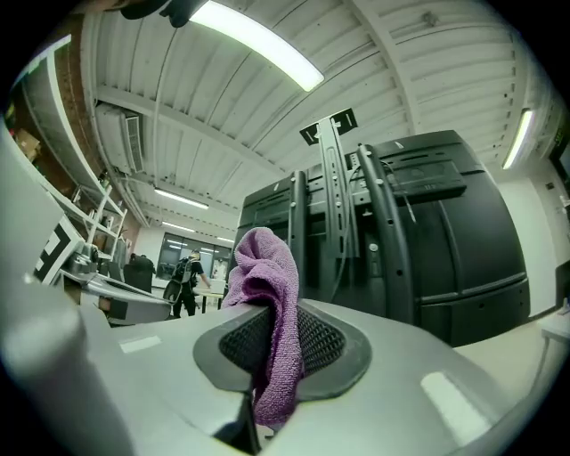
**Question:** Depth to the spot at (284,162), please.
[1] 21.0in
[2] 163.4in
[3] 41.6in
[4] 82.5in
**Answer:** 4

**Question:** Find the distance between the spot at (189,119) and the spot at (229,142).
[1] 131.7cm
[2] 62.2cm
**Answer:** 2

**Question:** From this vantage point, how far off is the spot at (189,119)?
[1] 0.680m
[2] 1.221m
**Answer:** 2

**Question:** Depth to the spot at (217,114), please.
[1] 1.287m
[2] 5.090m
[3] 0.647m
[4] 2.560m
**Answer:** 1

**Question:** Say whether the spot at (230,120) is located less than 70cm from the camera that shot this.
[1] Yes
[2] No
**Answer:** 2

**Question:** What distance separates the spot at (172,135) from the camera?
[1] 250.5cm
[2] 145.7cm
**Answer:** 2

